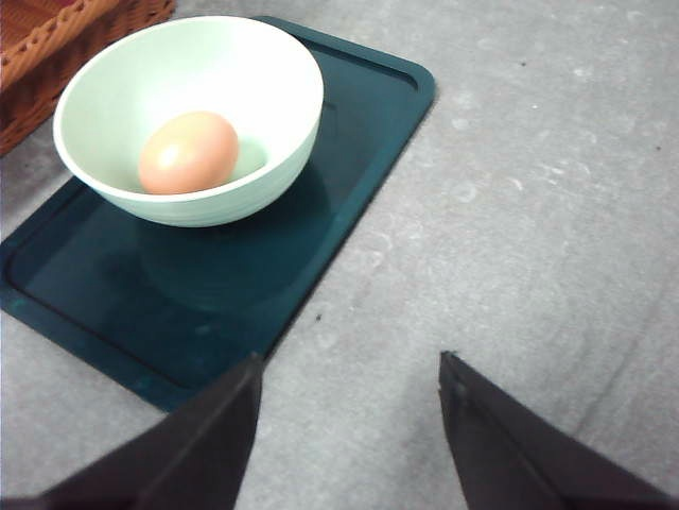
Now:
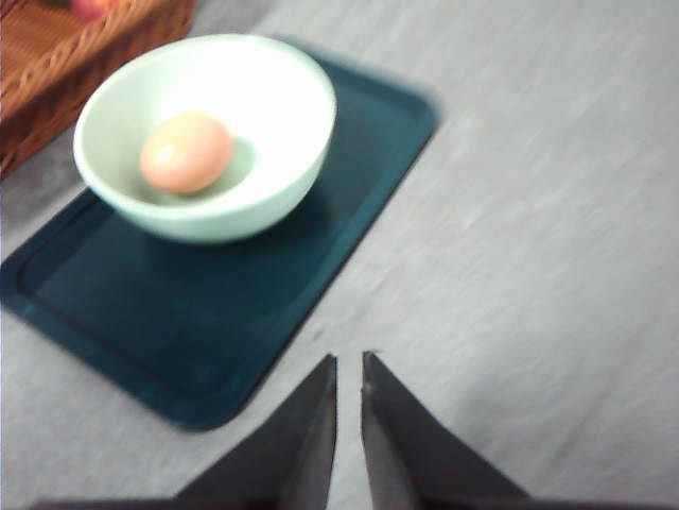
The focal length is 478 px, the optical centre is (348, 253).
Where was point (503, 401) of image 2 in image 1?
[512, 379]
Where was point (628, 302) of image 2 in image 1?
[638, 273]
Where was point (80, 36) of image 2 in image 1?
[56, 21]
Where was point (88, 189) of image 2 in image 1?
[74, 178]
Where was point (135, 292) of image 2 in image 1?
[127, 281]
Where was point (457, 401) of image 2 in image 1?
hidden
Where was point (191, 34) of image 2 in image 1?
[174, 17]
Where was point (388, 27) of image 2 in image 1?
[380, 1]
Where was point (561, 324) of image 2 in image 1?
[569, 298]
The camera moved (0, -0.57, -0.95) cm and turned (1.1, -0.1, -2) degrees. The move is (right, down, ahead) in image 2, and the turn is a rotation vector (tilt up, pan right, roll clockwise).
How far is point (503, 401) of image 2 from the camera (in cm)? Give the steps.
Match in image 1: (512, 379)
Lens distortion: small
Corrected for the turn = (512, 379) rotated by (-1.1, 0.1, 2) degrees = (509, 395)
Disparity in x = 509 - 503 = 6 px, too small to triangulate
Estimated depth ≈ 23.5 cm
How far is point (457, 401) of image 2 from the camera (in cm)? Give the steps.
Match in image 1: hidden, so can't triangulate
Estimated depth ≈ 23.5 cm
